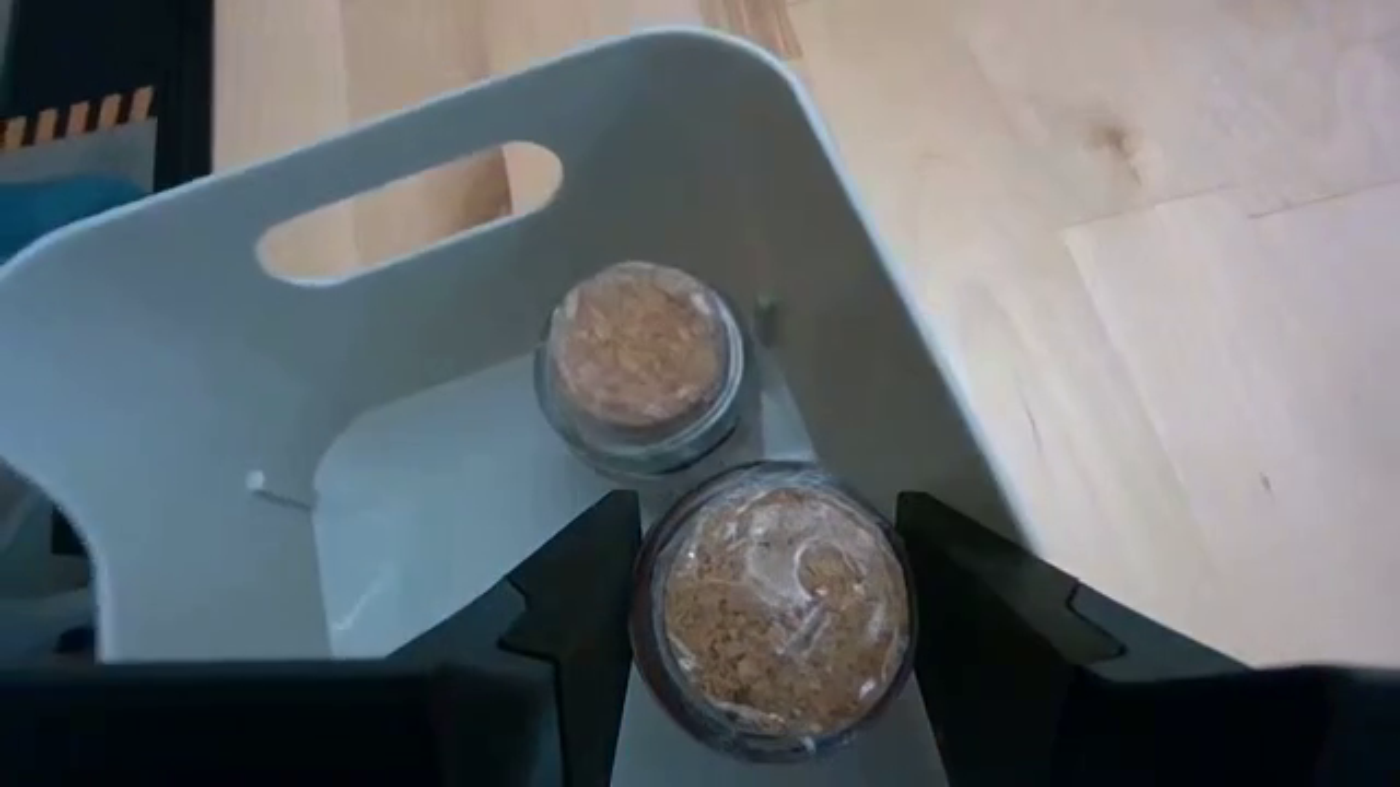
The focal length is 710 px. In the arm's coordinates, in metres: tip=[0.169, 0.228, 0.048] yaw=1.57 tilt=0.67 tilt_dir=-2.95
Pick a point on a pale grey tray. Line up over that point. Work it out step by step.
Pale grey tray: pixel (394, 473)
Where the gripper would land: (770, 515)
Error right in the image ~ -0.098 m
Error up in the image ~ 0.019 m
Image right, in the arm's axes = (cos(yaw), sin(yaw)) = (cos(1.57), sin(1.57)) = (0.001, 1.000)
Image up, in the arm's axes = (-sin(yaw), cos(yaw)) = (-1.000, 0.001)
Move = error right * image right + error up * image up = -0.098 * (0.001, 1.000) + 0.019 * (-1.000, 0.001) = (-0.019, -0.098) m
New position = tip + move = (0.169, 0.228) + (-0.019, -0.098) = (0.150, 0.130) m
Distance to move = sqrt((-0.019)**2 + (-0.098)**2) = 0.100 m
Lined up to begin with (within 0.02 m)? 0.100 >= 0.02, so no
